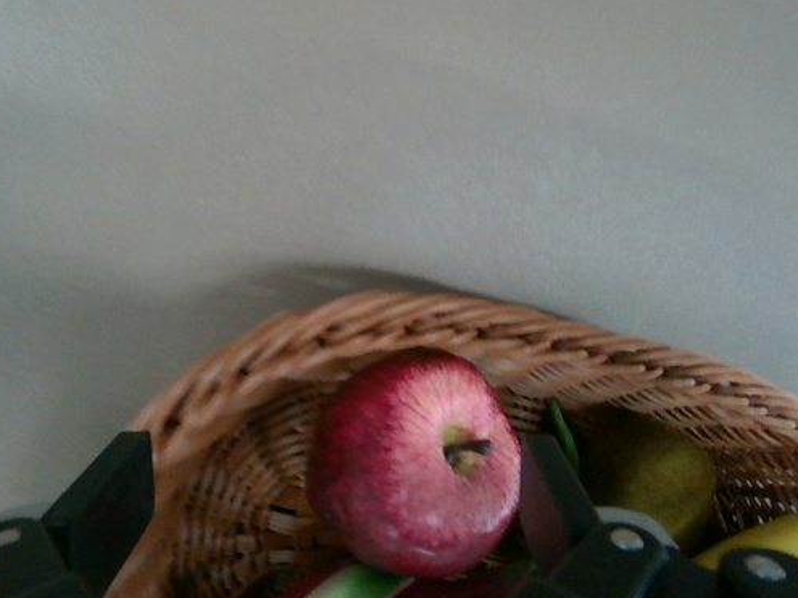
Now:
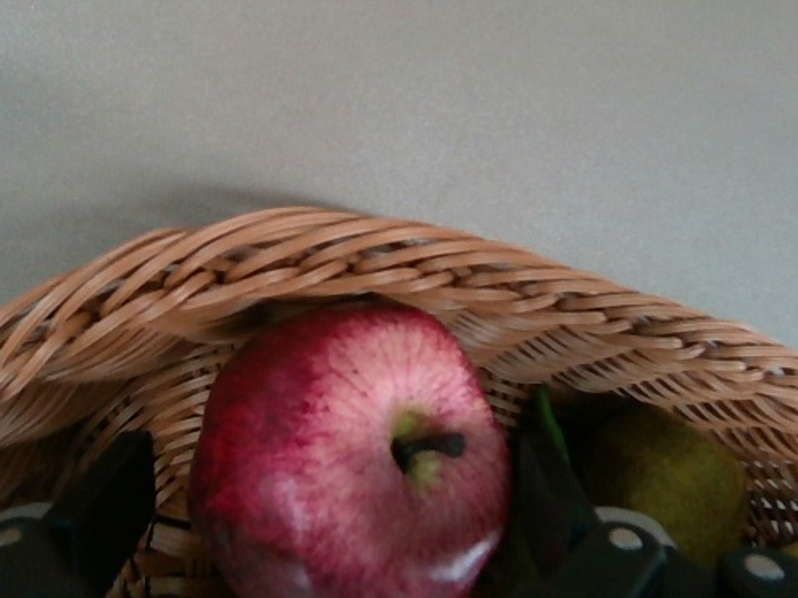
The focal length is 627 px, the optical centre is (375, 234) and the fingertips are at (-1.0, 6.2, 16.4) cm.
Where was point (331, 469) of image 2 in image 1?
[407, 465]
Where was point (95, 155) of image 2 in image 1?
[215, 249]
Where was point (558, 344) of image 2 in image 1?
[558, 371]
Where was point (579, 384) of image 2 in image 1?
[579, 397]
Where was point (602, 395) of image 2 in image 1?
[598, 404]
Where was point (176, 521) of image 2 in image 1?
[285, 509]
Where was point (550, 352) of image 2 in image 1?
[553, 376]
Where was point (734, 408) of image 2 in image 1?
[697, 411]
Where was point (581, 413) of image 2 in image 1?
[584, 418]
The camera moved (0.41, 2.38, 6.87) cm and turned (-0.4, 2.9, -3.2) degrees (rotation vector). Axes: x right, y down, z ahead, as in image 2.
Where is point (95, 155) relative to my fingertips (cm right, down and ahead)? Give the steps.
Same point in image 1: (215, 249)
Lens distortion: small
With the camera's turn undone = (215, 249) rotated by (0.4, -2.9, 3.2) degrees = (180, 235)
Shift in x = 180 - 95 = 85 px
Pixels from centre = 180 - 375 = -195 px
Depth = (focal length × move right - pixels from centre × move ahead) / shift = (627 × 0.41 - (-195) × 6.87) / 85 = (257.07 - (-1339.65)) / 85 = 1596.72 / 85 = 18.8 cm
Right of the camera = (x - centre x) × depth / focal length = (95 - 375) × 18.8 / 627 = -8.4 cm
Down from the camera = (y - centre y) × depth / focal length = (155 - 234) × 18.8 / 627 = -2.4 cm
From the fingertips = (right, down, depth) - fingertips = (-8.4, -2.4, 18.8) - (-1.0, 6.2, 16.4) = (-7.4, -8.6, 2.4) cm
Would closing now pinch that exact spot? no
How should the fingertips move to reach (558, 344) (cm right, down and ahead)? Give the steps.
Same point in image 1: (558, 371)
Lens distortion: small
With the camera's turn undone = (558, 371) rotated by (0.4, -2.9, 3.2) degrees = (516, 374)
Shift in x = 516 - 558 = -42 px
Pixels from centre = 516 - 375 = 141 px
Depth = (focal length × move right - pixels from centre × move ahead) / shift = (627 × 0.41 - 141 × 6.87) / (-42) = (257.07 - 968.67) / (-42) = -711.6 / (-42) = 16.9 cm
Right of the camera = (x - centre x) × depth / focal length = (558 - 375) × 16.9 / 627 = 4.9 cm
Down from the camera = (y - centre y) × depth / focal length = (344 - 234) × 16.9 / 627 = 3.0 cm
From the fingertips = (right, down, depth) - fingertips = (4.9, 3.0, 16.9) - (-1.0, 6.2, 16.4) = (5.9, -3.2, 0.5) cm
Would closing now pinch that exact spot? no
